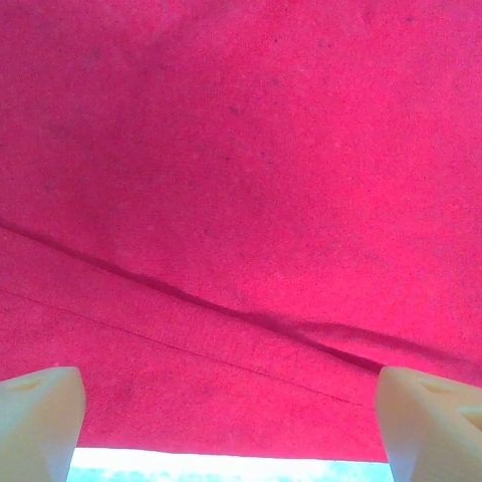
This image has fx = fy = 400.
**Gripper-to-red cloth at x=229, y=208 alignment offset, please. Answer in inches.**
right 0.0in, then up 0.4in

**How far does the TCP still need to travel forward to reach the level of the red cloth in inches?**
approximately 3.7in

